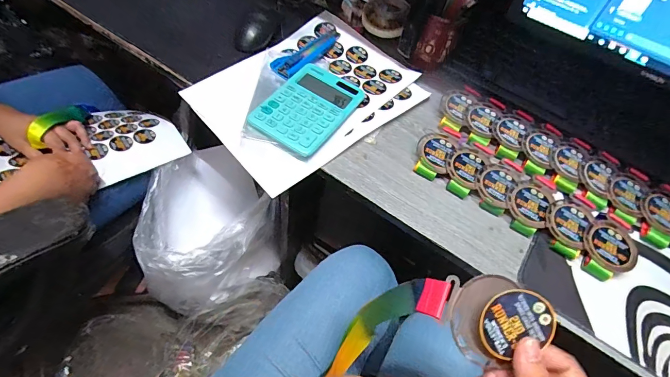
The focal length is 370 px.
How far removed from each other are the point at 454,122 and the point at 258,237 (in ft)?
1.345

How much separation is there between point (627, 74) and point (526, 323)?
482 millimetres

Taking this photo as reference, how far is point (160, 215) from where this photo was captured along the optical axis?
0.656 metres

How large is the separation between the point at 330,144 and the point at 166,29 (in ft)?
1.163

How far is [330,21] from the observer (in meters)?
0.634

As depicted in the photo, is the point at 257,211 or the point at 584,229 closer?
the point at 584,229

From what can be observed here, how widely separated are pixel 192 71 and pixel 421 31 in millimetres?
361

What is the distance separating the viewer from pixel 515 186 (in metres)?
0.468

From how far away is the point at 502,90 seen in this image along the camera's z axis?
22.96 inches

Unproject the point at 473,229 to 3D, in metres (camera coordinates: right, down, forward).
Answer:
(0.170, 0.050, 0.453)

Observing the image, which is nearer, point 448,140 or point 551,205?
point 551,205

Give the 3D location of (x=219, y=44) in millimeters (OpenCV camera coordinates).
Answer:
(-198, -248, 634)

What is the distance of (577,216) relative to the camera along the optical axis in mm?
451

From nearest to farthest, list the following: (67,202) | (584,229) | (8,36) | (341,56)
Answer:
(584,229)
(67,202)
(341,56)
(8,36)

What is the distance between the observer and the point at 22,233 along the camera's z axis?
44.4 centimetres

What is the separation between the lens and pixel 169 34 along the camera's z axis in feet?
1.960

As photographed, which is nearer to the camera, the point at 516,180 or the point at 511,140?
the point at 516,180

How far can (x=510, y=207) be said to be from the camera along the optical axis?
45.4 centimetres

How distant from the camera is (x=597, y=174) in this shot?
1.623ft

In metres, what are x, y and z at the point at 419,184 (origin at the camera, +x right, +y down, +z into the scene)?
(0.110, -0.005, 0.483)

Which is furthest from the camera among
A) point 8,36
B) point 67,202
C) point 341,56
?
point 8,36

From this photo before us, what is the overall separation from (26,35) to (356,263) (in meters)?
1.002

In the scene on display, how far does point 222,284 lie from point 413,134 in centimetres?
44.8
